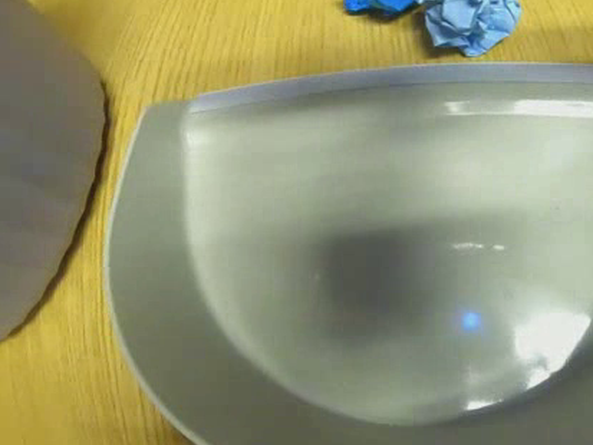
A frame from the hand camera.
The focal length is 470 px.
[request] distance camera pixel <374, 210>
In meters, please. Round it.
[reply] The depth is 0.17 m.
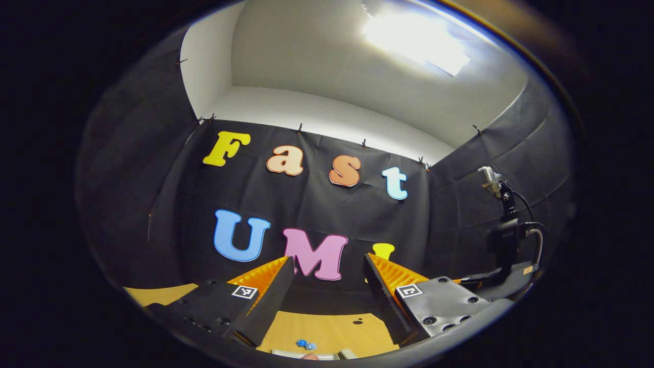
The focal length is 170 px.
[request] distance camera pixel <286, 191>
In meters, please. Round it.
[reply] The depth is 0.66 m.
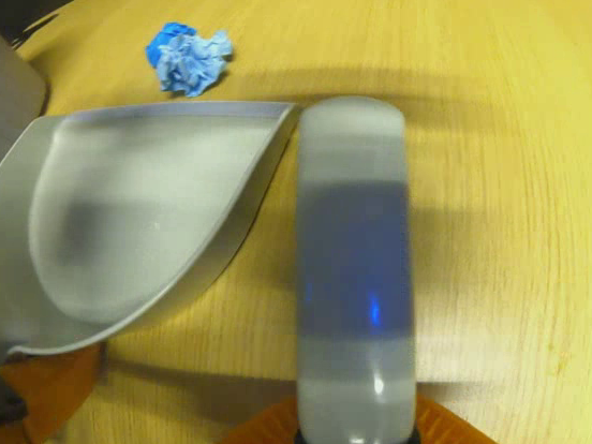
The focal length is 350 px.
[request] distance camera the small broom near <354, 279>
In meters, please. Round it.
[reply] The depth is 0.10 m.
